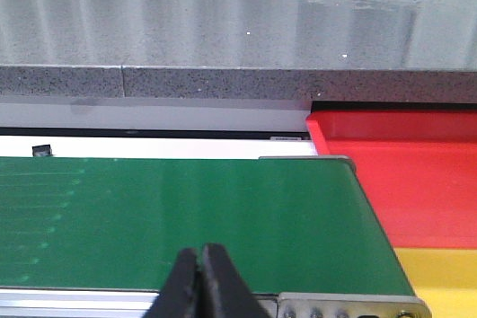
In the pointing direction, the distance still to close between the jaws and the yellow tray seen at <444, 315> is 0.156 meters.
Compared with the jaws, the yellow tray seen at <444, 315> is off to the right.
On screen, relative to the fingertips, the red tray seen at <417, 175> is higher.
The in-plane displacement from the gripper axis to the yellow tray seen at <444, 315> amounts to 0.166 meters right and 0.139 meters down.
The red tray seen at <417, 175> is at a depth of 0.476 meters.
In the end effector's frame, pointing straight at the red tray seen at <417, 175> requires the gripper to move down.
